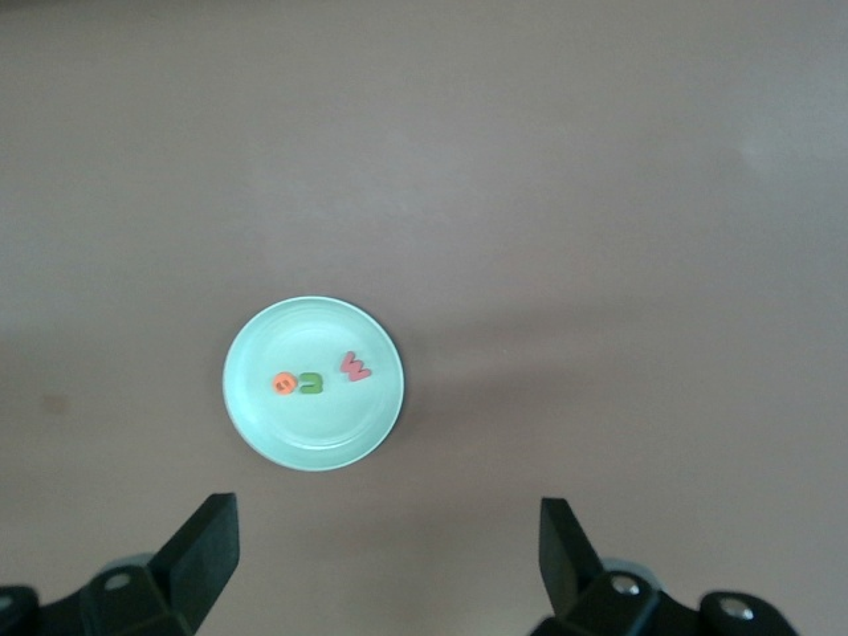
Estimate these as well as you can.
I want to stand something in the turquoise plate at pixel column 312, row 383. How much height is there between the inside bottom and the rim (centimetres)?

approximately 2 centimeters

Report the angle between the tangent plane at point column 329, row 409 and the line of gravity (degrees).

approximately 88 deg

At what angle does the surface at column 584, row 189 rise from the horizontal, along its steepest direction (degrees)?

approximately 0 deg

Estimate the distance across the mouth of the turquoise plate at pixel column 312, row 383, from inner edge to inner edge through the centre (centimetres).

approximately 19 centimeters

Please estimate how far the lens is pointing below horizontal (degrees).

approximately 83 deg

